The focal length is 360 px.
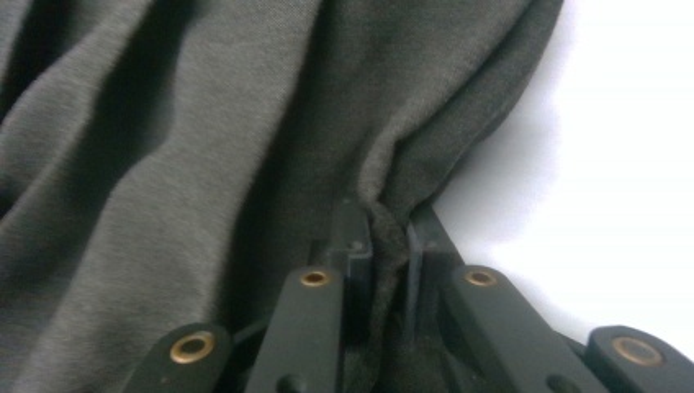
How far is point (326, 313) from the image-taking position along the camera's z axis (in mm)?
63

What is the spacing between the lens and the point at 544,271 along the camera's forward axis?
0.369 feet

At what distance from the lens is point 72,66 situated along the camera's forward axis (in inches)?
5.97

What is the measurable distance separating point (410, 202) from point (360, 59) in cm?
5.3

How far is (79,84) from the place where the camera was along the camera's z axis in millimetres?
151

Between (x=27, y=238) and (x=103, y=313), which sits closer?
(x=103, y=313)

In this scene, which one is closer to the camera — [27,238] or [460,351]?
[460,351]

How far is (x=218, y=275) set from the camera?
0.122m

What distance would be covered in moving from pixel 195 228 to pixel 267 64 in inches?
2.49

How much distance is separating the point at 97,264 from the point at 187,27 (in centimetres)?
10.4

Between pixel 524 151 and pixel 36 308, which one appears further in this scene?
pixel 36 308

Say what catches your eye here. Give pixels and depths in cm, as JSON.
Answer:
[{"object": "bunched hem", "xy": [385, 238], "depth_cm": 9.9}, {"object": "garment", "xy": [205, 148], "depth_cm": 13.0}]

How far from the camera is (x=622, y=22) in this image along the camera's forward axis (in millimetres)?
114

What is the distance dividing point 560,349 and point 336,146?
0.301ft

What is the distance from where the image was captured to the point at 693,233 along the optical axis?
0.327ft

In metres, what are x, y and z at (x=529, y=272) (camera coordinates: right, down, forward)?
(0.057, 0.023, 0.109)

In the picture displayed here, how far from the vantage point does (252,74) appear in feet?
0.413

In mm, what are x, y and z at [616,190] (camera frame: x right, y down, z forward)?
(83, -2, 109)
